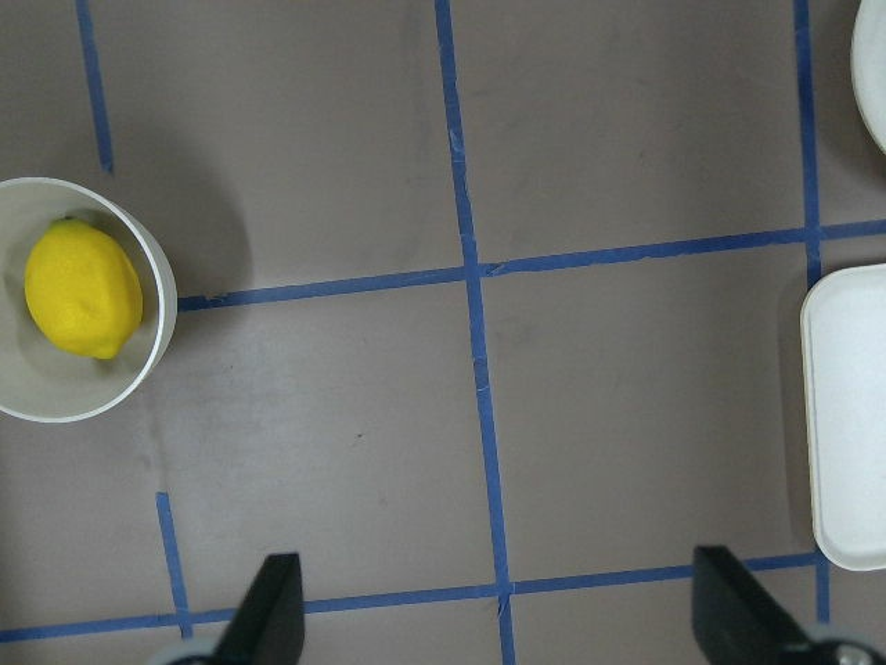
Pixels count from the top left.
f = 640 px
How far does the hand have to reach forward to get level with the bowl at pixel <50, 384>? 27.4 centimeters.
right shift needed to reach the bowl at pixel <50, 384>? No.
